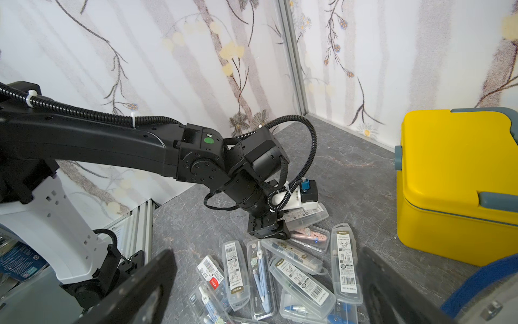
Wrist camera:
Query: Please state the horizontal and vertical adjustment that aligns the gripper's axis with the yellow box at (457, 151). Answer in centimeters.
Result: Shift 30.4 cm to the right and 3.2 cm down.
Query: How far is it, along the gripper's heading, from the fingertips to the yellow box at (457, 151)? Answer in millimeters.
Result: 199 mm forward.
